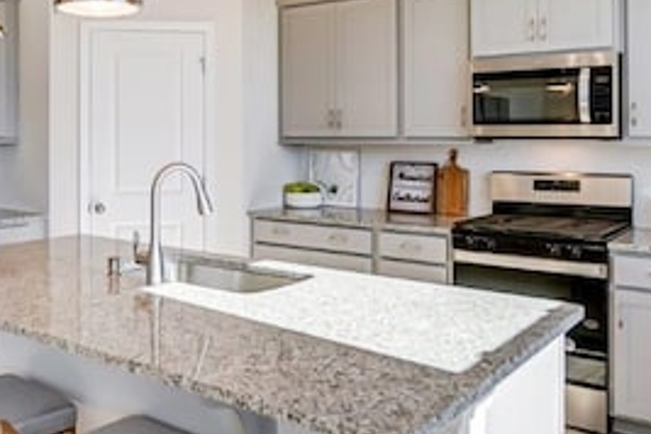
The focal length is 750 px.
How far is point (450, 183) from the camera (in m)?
4.43
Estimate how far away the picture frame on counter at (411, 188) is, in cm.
459.8
